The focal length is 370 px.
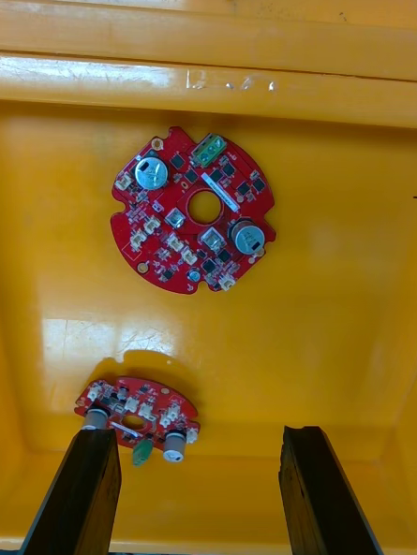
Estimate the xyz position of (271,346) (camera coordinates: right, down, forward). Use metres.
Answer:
(0.044, 0.049, 0.262)

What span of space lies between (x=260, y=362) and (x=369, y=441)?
12.7 cm

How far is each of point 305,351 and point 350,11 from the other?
0.20m

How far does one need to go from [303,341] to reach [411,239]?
0.10 meters

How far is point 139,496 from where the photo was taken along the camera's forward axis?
28.2cm

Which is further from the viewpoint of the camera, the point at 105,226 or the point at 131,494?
the point at 131,494

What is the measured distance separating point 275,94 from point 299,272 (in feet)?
0.42

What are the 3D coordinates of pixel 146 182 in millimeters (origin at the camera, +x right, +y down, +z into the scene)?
(-31, -47, 183)

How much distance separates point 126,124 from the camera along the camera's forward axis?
0.637 ft

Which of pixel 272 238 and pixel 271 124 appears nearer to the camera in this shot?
pixel 271 124

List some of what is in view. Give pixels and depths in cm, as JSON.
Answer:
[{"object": "yellow bin", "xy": [362, 256], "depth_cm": 23.1}]

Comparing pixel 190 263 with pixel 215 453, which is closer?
pixel 190 263

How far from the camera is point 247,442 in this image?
30.5 cm

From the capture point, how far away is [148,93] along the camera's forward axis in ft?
0.42

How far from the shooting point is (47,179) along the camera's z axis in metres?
0.21

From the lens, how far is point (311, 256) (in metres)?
0.23

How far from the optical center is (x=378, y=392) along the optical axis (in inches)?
11.16

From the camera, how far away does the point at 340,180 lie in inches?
8.24
